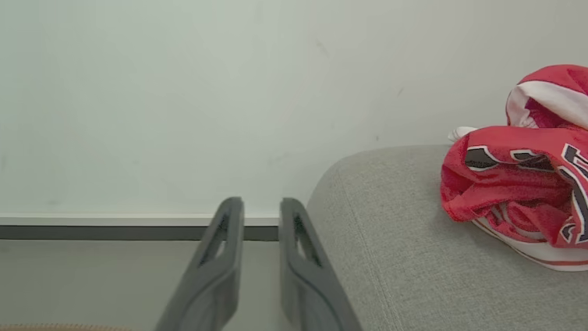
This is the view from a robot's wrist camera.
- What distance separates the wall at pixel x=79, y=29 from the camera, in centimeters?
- The camera is 63.8 cm from the wall at pixel x=79, y=29.
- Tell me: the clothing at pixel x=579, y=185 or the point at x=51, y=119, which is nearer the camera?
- Going with the clothing at pixel x=579, y=185.
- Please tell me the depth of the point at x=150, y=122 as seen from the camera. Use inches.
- It's 28.4 in away.
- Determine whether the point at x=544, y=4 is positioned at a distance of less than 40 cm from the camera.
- no
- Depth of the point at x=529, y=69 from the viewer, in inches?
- 28.4 in, roughly.
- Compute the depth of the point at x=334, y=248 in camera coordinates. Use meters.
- Maybe 0.394 m.
